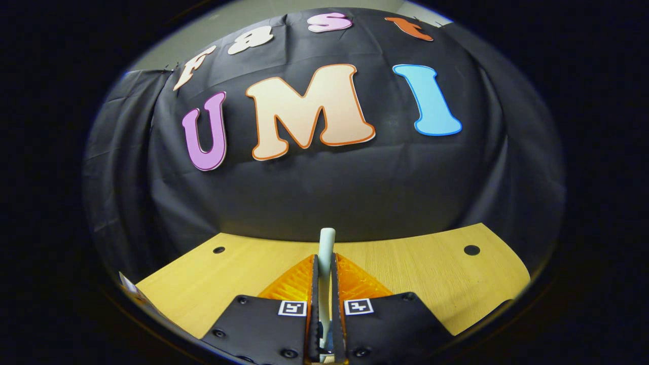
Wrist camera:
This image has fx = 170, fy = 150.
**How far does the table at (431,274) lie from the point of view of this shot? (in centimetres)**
Approximately 26.6 centimetres.

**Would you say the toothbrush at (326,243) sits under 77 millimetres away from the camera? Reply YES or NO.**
NO.

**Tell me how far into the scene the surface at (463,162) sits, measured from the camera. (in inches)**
Approximately 14.4 inches.

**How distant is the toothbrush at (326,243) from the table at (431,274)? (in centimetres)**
Approximately 32.8 centimetres.

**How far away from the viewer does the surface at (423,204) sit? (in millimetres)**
Approximately 426 millimetres.

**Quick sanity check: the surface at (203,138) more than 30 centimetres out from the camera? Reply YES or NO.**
YES.

